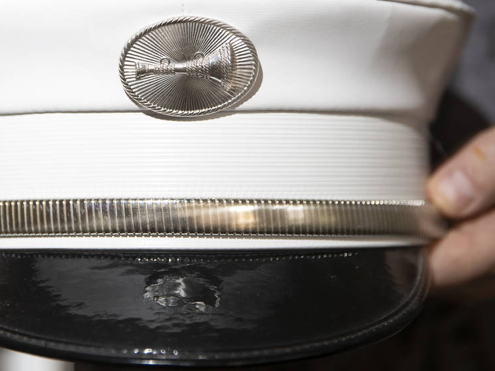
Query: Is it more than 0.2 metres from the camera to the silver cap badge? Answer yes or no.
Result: yes
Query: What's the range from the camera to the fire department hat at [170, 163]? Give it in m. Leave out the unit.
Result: 0.363
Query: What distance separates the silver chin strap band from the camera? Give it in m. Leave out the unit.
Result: 0.358
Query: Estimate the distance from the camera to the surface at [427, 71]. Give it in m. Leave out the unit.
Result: 0.403
